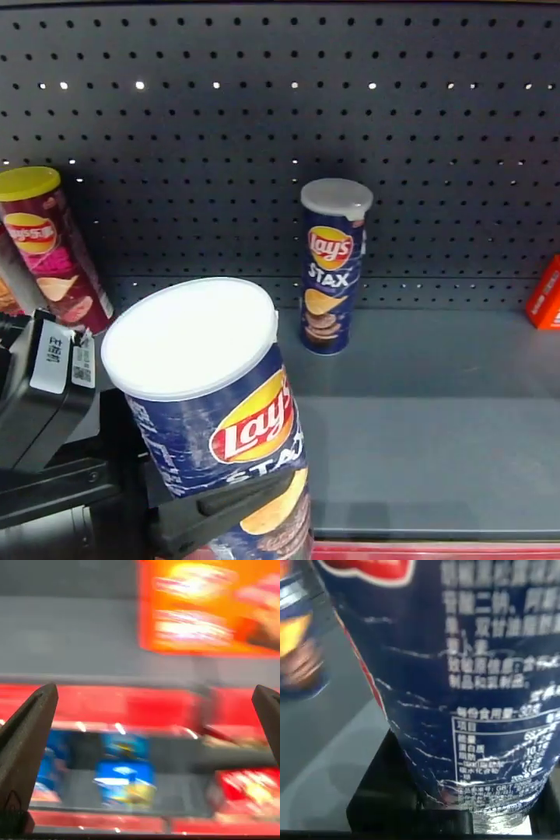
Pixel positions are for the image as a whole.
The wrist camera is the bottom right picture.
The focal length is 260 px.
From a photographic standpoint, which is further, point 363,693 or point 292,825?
point 363,693

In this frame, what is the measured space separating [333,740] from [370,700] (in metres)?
0.07

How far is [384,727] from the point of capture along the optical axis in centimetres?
30.7

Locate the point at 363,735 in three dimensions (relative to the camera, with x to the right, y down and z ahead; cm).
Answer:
(-6.3, 4.0, 29.8)

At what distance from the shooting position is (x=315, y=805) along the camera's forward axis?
237 mm

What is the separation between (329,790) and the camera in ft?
0.81

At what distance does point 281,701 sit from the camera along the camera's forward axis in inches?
13.01

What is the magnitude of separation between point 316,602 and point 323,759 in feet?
0.90

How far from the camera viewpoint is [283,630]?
275 millimetres

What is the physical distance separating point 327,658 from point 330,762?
17.8 cm

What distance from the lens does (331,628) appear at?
0.44 metres

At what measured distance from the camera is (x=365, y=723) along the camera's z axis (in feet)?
1.02

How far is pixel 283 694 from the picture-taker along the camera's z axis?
1.063 ft

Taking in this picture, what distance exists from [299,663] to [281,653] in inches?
0.83

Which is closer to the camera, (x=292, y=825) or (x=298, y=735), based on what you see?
(x=292, y=825)

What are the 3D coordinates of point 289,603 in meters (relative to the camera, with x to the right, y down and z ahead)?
(-0.126, -0.094, 0.264)
